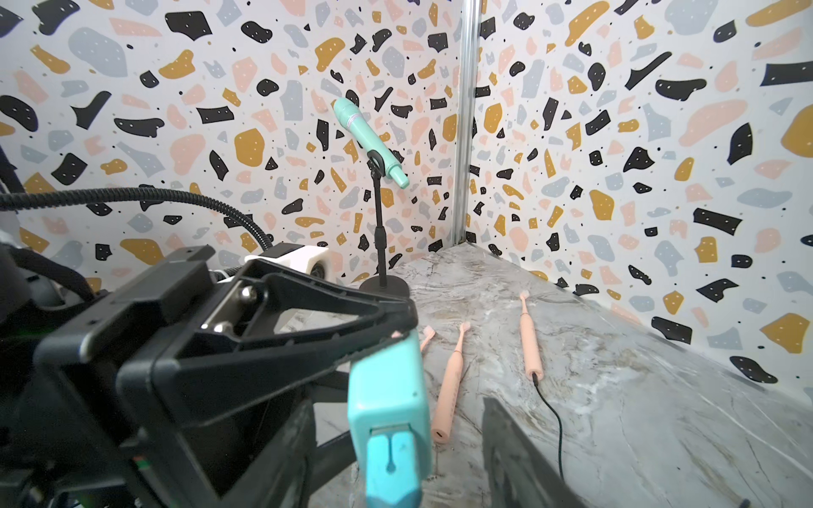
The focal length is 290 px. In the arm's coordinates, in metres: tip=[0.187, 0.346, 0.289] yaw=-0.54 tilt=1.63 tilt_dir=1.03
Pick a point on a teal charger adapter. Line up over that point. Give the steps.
Teal charger adapter: pixel (386, 396)
Where the gripper would land: (402, 414)
Gap right in the image: about -0.004 m
Gap up in the image: about -0.005 m (measured parallel to the ground, though from here the point appears above the landing spot)
Image right, in the arm's axes = (cos(yaw), sin(yaw)) = (cos(-0.54), sin(-0.54)) = (0.858, -0.514)
Image up, in the arm's axes = (-sin(yaw), cos(yaw)) = (0.514, 0.858)
Move = gap right * image right + gap up * image up = -0.004 * (0.858, -0.514) + (-0.005) * (0.514, 0.858) = (-0.006, -0.002) m
Goal = tip + move = (0.187, 0.346) + (-0.006, -0.002) = (0.181, 0.344) m
Length of the move = sqrt((-0.006)^2 + (-0.002)^2) = 0.006 m
Already lined up (within 0.02 m)? 0.006 < 0.02, so yes
